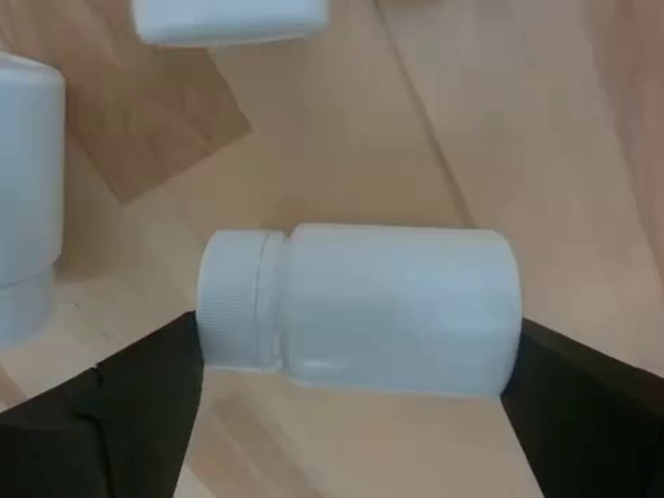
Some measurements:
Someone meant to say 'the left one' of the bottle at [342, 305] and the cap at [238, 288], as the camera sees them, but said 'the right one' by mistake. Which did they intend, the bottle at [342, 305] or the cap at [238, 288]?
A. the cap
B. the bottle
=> A.
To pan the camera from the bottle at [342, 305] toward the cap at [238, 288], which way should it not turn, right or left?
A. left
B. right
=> B.
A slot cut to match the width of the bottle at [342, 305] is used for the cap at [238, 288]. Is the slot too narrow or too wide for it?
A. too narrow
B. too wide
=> B.
